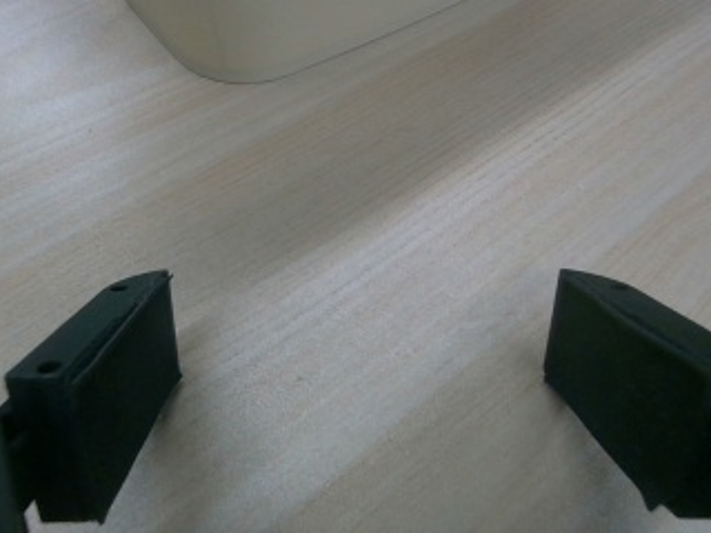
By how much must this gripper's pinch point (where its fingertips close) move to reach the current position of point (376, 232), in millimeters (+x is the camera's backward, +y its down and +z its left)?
(-9, -16, -2)

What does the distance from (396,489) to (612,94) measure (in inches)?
5.27

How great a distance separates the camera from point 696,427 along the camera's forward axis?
0.064 meters

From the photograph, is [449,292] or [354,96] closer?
[449,292]

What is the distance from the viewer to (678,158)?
0.142m

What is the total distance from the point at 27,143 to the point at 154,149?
0.118 feet

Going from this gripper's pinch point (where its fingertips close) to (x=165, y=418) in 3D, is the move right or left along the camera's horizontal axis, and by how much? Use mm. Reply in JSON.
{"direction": "left", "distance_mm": 42}

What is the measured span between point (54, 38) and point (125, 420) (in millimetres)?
141

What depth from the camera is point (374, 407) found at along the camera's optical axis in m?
0.101

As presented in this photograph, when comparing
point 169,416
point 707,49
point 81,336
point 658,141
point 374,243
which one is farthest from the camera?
point 707,49

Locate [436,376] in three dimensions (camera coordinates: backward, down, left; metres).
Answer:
(-0.106, 0.024, -0.017)

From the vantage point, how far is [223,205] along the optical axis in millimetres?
124

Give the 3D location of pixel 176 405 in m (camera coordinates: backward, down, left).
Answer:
(-0.099, 0.029, 0.037)

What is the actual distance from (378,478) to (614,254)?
0.081 meters

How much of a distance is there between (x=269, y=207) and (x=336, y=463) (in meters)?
0.064

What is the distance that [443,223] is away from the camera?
12.5cm

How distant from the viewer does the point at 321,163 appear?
132mm

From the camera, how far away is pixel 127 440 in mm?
71

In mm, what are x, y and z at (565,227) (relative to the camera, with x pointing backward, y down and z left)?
(-127, -10, -54)

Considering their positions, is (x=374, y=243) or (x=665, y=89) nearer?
(x=374, y=243)

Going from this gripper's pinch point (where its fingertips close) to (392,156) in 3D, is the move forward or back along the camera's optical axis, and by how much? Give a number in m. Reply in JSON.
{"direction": "forward", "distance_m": 0.021}

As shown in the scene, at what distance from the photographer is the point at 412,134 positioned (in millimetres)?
140

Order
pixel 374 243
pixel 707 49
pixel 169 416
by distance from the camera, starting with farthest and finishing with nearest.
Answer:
pixel 707 49 → pixel 374 243 → pixel 169 416

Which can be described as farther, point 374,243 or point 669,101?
point 669,101

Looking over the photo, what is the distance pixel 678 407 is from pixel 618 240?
6.9 cm

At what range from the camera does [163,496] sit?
0.296 feet

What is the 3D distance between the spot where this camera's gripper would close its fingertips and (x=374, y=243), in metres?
0.015
